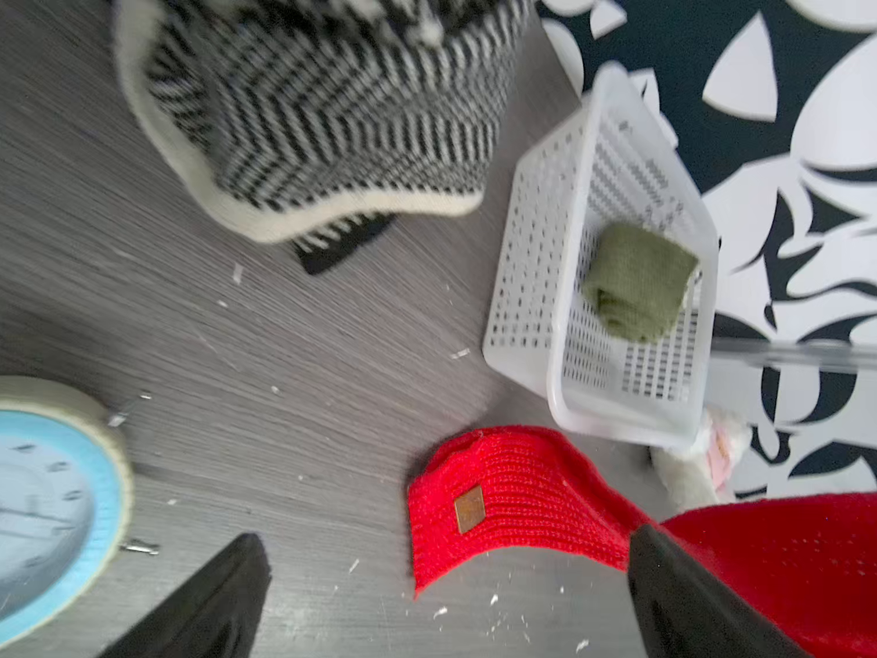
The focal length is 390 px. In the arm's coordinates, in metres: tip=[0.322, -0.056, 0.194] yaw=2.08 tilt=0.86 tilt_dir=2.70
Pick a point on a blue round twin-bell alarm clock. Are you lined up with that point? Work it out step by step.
Blue round twin-bell alarm clock: at (1, 460)
Spot straight below the gripper: (228, 429)
Error right in the picture ~ -0.084 m
Error up in the picture ~ 0.010 m (measured parallel to the ground, though from here the point appears below the landing spot)
Picture right, in the arm's axes = (cos(yaw), sin(yaw)) = (cos(2.08), sin(2.08)) = (-0.487, 0.873)
Picture up, in the arm's axes = (-sin(yaw), cos(yaw)) = (-0.873, -0.487)
Move = error right * picture right + error up * picture up = -0.084 * (-0.487, 0.873) + 0.010 * (-0.873, -0.487) = (0.032, -0.078) m
New position = tip + move = (0.322, -0.056) + (0.032, -0.078) = (0.354, -0.134) m
Distance to move = sqrt(0.032**2 + (-0.078)**2) = 0.084 m
Lined up (within 0.02 m)? 0.084 >= 0.02, so no
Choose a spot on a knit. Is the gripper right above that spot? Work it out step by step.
Knit: at (636, 281)
Spot straight below the gripper: (228, 429)
Error right in the picture ~ 0.398 m
Error up in the picture ~ 0.104 m
Picture right, in the arm's axes = (cos(yaw), sin(yaw)) = (cos(2.08), sin(2.08)) = (-0.487, 0.873)
Picture up, in the arm's axes = (-sin(yaw), cos(yaw)) = (-0.873, -0.487)
Move = error right * picture right + error up * picture up = 0.398 * (-0.487, 0.873) + 0.104 * (-0.873, -0.487) = (-0.285, 0.297) m
New position = tip + move = (0.322, -0.056) + (-0.285, 0.297) = (0.037, 0.241) m
Distance to move = sqrt((-0.285)**2 + 0.297**2) = 0.412 m
Lined up (within 0.02 m)? 0.412 >= 0.02, so no
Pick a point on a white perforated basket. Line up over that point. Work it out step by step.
White perforated basket: at (605, 172)
Spot straight below the gripper: (228, 429)
Error right in the picture ~ 0.319 m
Error up in the picture ~ 0.198 m
Picture right, in the arm's axes = (cos(yaw), sin(yaw)) = (cos(2.08), sin(2.08)) = (-0.487, 0.873)
Picture up, in the arm's axes = (-sin(yaw), cos(yaw)) = (-0.873, -0.487)
Move = error right * picture right + error up * picture up = 0.319 * (-0.487, 0.873) + 0.198 * (-0.873, -0.487) = (-0.328, 0.182) m
New position = tip + move = (0.322, -0.056) + (-0.328, 0.182) = (-0.006, 0.126) m
Distance to move = sqrt((-0.328)**2 + 0.182**2) = 0.375 m
Already lined up (within 0.02 m)? 0.375 >= 0.02, so no
